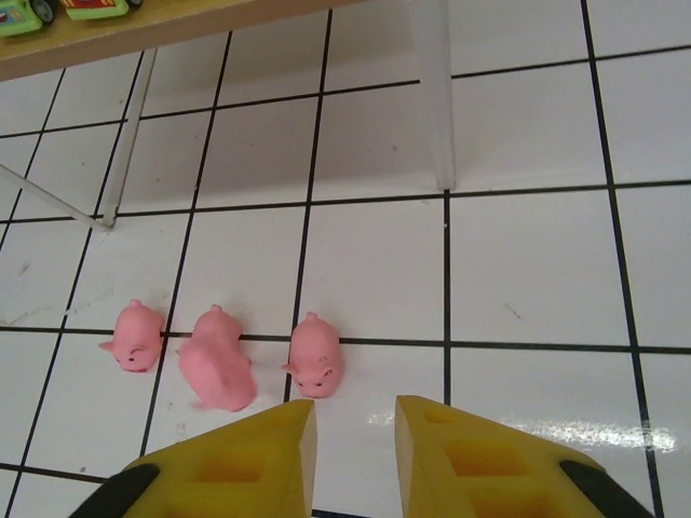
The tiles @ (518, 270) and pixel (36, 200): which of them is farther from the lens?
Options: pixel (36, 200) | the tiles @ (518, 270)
pixel (36, 200)
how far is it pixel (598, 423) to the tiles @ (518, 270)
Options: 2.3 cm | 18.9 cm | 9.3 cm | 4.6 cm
9.3 cm
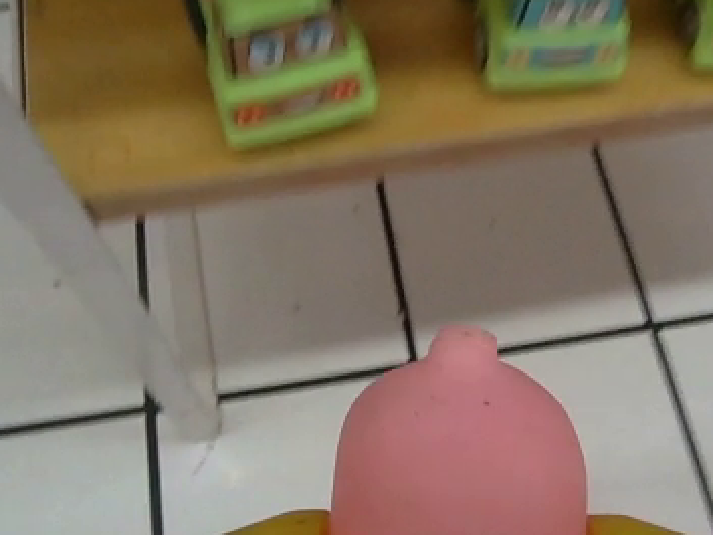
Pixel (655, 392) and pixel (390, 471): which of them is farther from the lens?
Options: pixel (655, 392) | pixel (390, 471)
pixel (655, 392)
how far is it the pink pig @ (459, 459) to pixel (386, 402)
1.0 cm
